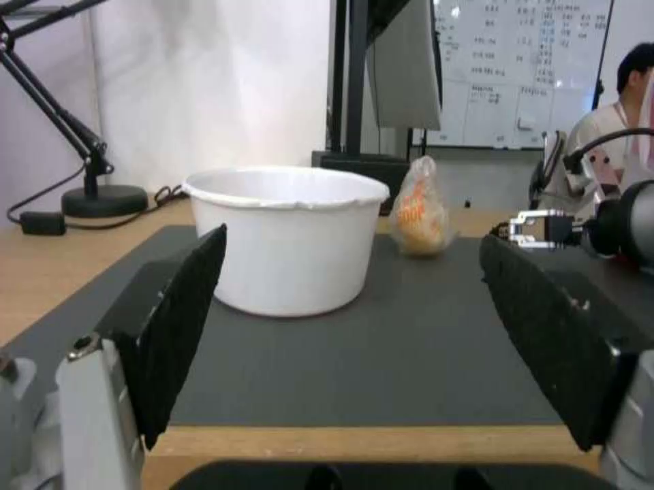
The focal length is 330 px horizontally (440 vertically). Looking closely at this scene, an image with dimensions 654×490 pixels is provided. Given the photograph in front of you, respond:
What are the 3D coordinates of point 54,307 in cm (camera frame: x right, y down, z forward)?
(-25.4, 4.3, 30.5)

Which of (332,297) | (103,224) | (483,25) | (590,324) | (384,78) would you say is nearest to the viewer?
(590,324)

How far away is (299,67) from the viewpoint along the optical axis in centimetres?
78.4

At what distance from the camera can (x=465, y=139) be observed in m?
2.87

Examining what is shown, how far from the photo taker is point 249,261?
29.8 cm

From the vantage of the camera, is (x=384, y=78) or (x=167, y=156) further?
(x=384, y=78)

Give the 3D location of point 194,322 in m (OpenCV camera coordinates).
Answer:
(-0.042, 0.018, 0.104)

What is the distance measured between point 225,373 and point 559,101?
11.601 feet

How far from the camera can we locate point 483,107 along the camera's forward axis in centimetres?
283.8

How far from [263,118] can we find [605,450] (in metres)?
0.80

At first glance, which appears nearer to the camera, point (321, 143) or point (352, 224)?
point (352, 224)

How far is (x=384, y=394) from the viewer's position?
24.6 centimetres

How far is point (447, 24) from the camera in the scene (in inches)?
104.22

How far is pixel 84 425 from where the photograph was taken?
2.43 inches

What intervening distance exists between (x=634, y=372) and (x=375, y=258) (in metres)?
0.41

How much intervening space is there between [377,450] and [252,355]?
0.12 m

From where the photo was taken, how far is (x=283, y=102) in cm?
79.6

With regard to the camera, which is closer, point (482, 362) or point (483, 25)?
point (482, 362)

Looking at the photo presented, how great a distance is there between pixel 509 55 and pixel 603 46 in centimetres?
83.6

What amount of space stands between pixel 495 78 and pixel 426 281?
2920 mm

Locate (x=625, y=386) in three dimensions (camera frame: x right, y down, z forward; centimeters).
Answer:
(6.8, 2.4, 7.5)

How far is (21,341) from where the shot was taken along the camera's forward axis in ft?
0.84

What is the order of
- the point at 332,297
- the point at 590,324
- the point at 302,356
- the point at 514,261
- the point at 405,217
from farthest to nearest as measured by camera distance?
the point at 405,217 > the point at 332,297 > the point at 302,356 > the point at 514,261 > the point at 590,324
